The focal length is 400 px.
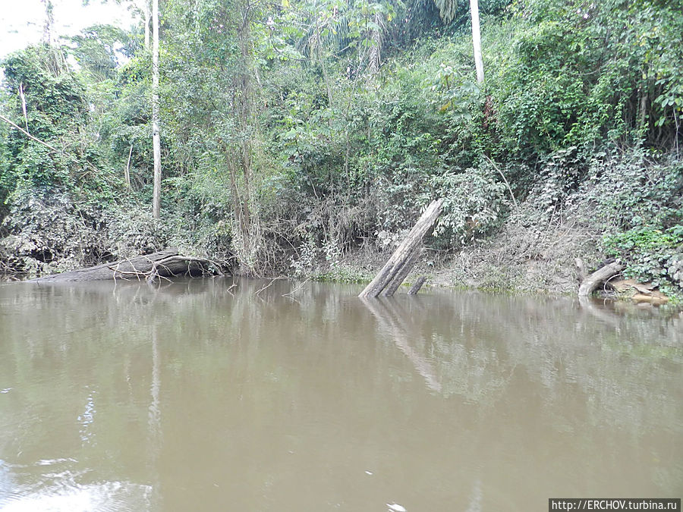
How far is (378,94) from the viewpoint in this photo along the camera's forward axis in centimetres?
1134

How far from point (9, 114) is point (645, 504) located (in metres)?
17.6

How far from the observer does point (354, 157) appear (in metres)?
11.8

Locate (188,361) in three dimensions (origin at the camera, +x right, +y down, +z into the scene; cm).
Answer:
(-125, 87, 326)

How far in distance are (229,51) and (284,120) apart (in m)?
2.43

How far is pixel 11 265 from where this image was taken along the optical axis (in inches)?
480

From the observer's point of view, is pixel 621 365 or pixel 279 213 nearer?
pixel 621 365

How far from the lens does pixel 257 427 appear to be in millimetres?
2090

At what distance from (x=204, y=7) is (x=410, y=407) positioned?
10.3 meters

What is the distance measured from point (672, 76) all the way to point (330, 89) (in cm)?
895

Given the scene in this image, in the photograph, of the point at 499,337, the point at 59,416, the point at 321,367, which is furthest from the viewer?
the point at 499,337

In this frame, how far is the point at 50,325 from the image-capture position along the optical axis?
4691mm

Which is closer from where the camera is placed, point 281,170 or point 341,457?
point 341,457

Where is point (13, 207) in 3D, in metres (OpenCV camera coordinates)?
(-10.43, -1.54, 12.64)

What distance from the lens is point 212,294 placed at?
8266 mm

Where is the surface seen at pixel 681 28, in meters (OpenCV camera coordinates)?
(4.26, -2.85, 4.99)

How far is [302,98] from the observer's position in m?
13.3

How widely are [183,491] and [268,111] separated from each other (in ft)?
38.3

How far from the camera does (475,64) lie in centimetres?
1266

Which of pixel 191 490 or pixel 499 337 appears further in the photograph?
pixel 499 337

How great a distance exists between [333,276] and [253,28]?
6.93 meters

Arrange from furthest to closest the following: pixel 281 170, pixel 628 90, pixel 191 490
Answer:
pixel 281 170 → pixel 628 90 → pixel 191 490

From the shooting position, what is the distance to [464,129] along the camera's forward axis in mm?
10469
